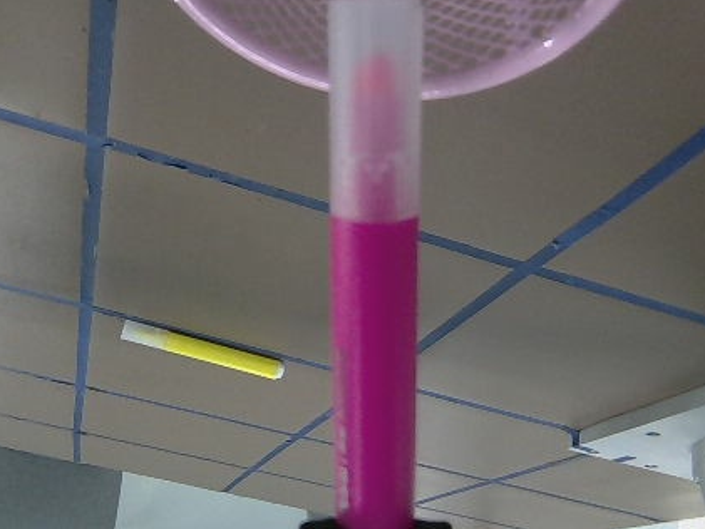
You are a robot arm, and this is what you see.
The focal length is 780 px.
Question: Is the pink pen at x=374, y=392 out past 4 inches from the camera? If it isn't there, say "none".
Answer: Yes.

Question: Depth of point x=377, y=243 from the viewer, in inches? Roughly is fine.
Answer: 5 inches.

